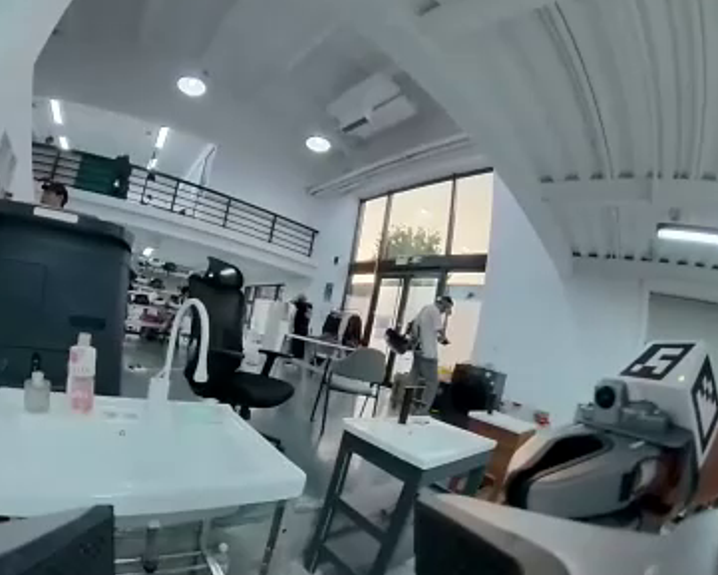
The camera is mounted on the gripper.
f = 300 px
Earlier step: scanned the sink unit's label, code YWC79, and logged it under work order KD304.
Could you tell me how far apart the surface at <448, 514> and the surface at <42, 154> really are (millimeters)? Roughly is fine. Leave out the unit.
6902
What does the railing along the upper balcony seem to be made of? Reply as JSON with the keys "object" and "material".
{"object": "balcony railing", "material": "metal"}
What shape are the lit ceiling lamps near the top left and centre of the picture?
Round
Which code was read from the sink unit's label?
YWC79
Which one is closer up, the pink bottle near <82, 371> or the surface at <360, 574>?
pink bottle near <82, 371>
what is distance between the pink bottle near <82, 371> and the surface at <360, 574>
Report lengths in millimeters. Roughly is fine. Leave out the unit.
1303
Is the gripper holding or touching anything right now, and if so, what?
Nothing that can be seen
